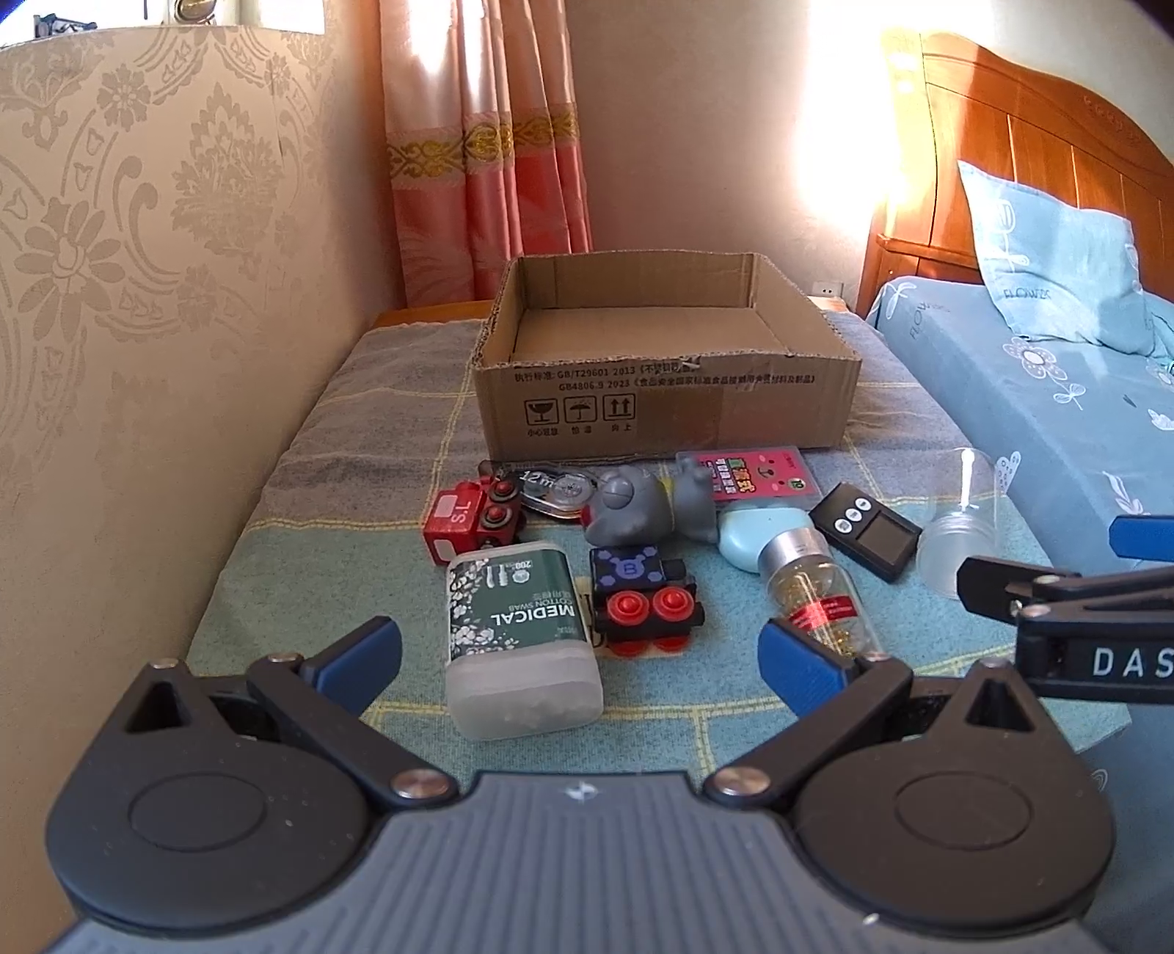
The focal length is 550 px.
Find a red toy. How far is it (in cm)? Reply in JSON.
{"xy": [474, 518], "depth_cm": 29.8}
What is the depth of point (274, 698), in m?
0.074
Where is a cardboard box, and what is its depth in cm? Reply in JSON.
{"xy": [665, 401], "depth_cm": 33.7}
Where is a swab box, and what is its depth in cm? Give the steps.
Pixel: (519, 613)
Endpoints: (447, 650), (589, 630)
Size in the image = sqrt((589 - 447)^2 + (650 - 630)^2) = 143 px
Actual size ≈ 6.1 cm
Depth = focal length * actual size / size in the image = 550 * 6.1 / 143 = 23.5 cm
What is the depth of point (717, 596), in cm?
28.5
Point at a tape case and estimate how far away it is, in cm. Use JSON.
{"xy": [555, 489], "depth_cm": 33.8}
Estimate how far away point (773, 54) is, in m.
0.862
